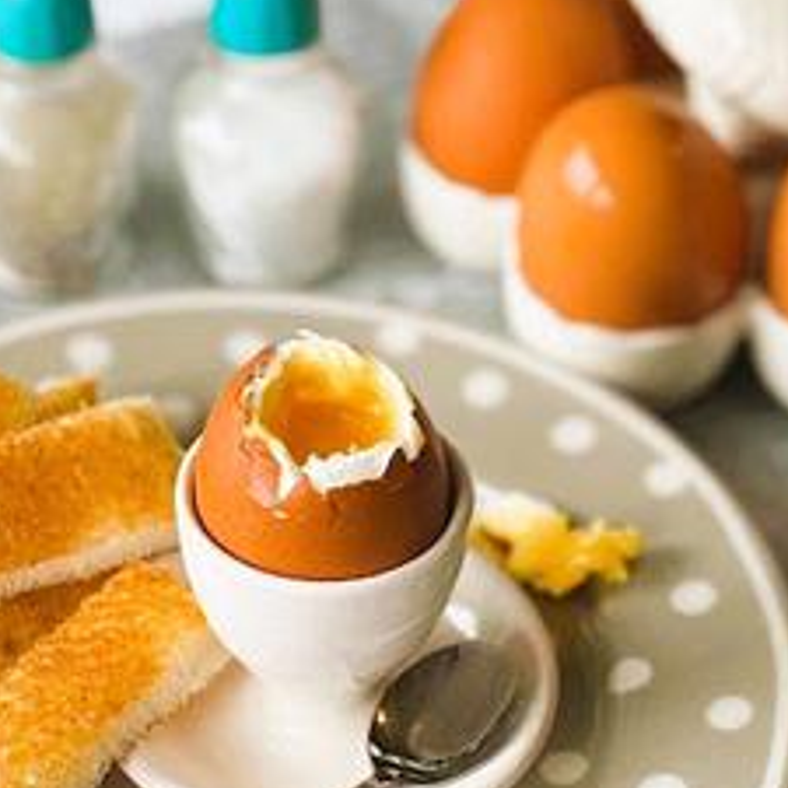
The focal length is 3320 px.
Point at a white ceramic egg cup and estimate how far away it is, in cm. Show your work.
Location: (334, 688)
Endpoints: (124, 761), (537, 618)
Apparent span = √((537 - 124)² + (761 - 618)²) = 437 px
True span ≈ 8.0 cm
Distance from the camera = focal length × true span / apparent span = 3320 × 8.0 / 437 = 60.8 cm
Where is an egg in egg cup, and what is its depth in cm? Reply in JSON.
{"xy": [330, 600], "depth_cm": 57.9}
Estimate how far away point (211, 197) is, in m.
0.74
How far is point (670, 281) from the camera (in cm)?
68.6
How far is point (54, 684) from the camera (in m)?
0.60
